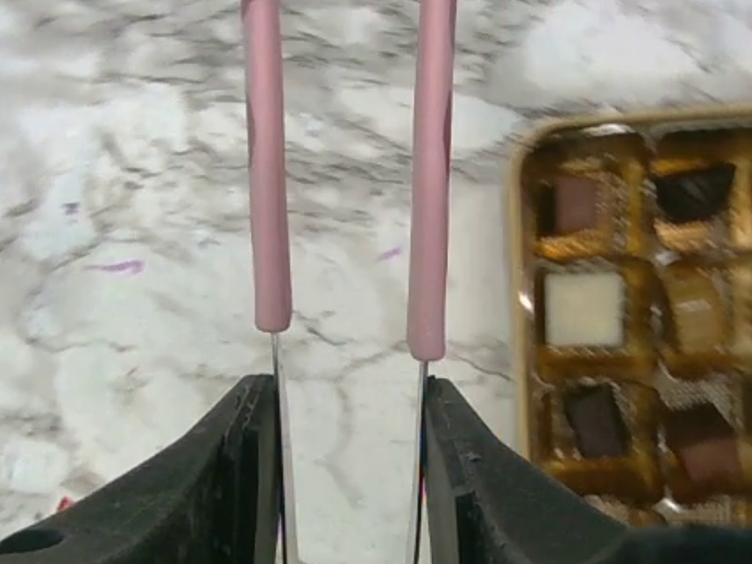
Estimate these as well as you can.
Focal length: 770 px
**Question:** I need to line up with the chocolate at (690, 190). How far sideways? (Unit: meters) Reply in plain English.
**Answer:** For the fingers to line up with the chocolate at (690, 190), the hand should shift 0.116 m right.

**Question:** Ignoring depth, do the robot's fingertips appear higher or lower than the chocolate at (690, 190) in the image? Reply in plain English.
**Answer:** In the image, the robot's fingertips appear lower than the chocolate at (690, 190).

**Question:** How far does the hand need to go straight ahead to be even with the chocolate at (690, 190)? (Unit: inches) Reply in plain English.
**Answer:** The forward distance from the fingertips along the approach axis to the chocolate at (690, 190) is 4.8 in.

